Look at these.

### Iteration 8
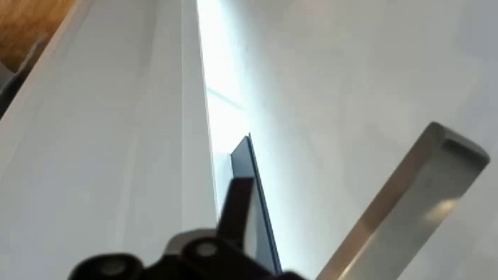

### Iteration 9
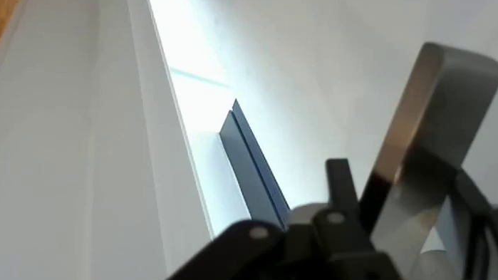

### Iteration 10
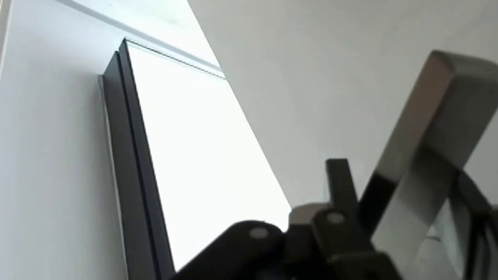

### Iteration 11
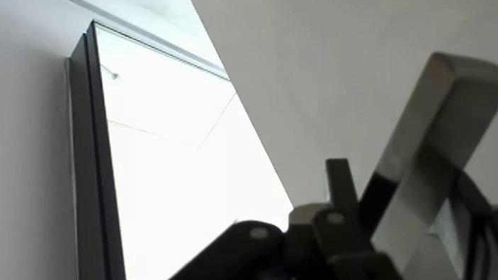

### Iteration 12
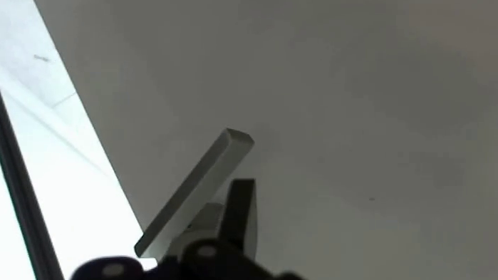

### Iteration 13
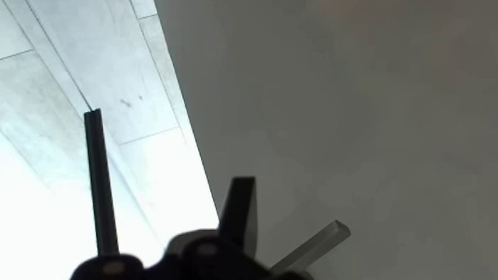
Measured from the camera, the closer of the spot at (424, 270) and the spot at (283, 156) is the spot at (424, 270).
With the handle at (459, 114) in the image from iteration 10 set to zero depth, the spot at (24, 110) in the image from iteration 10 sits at 0.51 m.
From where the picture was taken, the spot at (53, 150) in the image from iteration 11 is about 0.62 m away.
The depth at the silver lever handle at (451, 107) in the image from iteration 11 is 0.13 m.
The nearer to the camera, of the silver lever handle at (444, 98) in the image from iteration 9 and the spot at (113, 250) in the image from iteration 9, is the silver lever handle at (444, 98) in the image from iteration 9.
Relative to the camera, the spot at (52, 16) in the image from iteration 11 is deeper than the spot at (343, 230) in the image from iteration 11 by 0.75 m.
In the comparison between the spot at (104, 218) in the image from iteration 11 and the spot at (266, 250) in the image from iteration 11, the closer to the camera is the spot at (266, 250) in the image from iteration 11.
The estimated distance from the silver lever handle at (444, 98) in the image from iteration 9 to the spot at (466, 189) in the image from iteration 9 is 0.03 m.
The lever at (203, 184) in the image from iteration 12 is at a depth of 0.32 m.
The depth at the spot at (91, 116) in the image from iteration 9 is 0.37 m.
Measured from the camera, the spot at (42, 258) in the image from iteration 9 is 0.25 m away.
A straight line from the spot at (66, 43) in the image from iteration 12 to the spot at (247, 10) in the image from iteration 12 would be 0.28 m long.
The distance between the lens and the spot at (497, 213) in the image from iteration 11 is 0.12 m.
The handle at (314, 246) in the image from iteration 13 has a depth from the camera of 0.44 m.
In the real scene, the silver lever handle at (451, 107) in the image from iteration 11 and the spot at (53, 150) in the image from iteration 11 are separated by 0.56 m, point to point.
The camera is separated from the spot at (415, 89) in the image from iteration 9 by 0.14 m.
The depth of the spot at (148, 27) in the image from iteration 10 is 1.11 m.
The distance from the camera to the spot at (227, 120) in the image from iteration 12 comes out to 0.39 m.
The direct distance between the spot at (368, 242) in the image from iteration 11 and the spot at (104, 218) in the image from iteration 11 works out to 0.40 m.
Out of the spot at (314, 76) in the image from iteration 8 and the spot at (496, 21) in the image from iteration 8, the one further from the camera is the spot at (314, 76) in the image from iteration 8.
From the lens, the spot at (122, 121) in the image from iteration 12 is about 0.49 m away.
